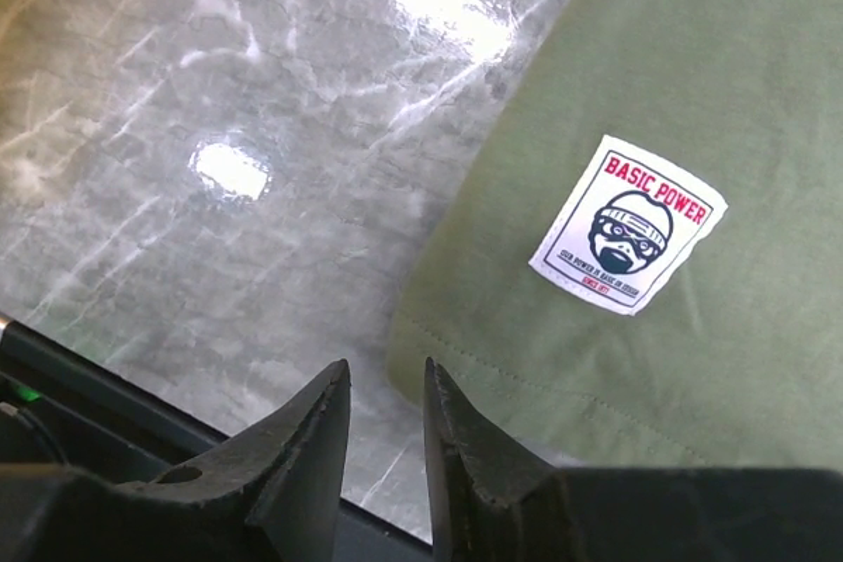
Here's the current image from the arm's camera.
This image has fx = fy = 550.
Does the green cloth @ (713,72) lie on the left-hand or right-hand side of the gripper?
Hmm, right.

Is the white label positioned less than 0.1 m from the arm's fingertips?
Yep

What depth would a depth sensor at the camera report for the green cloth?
Roughly 0.149 m.

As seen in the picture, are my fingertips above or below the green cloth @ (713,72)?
The fingertips appear below the green cloth @ (713,72) in the picture.

